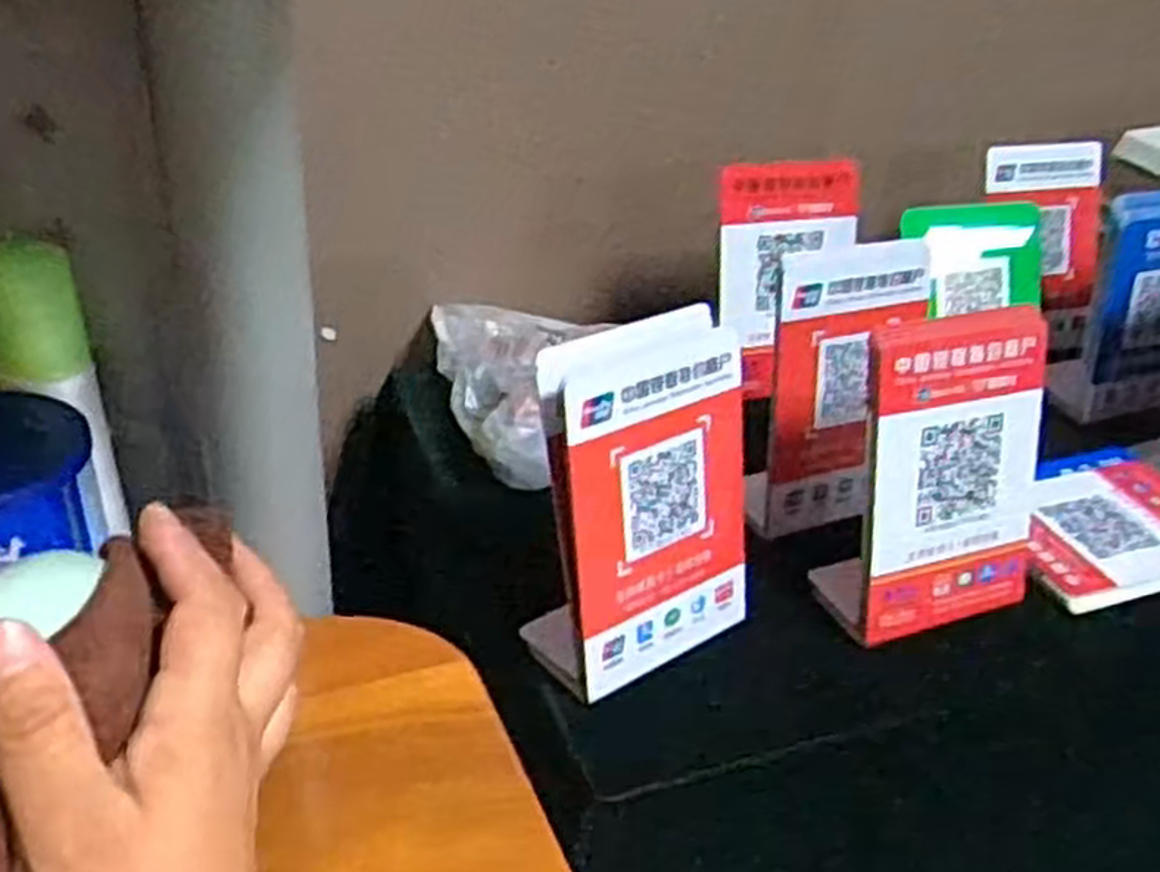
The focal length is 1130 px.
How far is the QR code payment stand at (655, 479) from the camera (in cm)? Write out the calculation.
Edge pixels: (637, 320), (650, 673)
Actual size ≈ 17.3 cm
Size in the image = √((650 − 637)² + (673 − 320)²) = 353 px
Depth = focal length × actual size / size in the image = 1130 × 17.3 / 353 = 55.4 cm
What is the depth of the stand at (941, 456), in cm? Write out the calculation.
Edge pixels: (941, 318), (911, 635)
Actual size ≈ 16.9 cm
Size in the image = √((941 − 911)² + (635 − 318)²) = 318 px
Depth = focal length × actual size / size in the image = 1130 × 16.9 / 318 = 60.1 cm
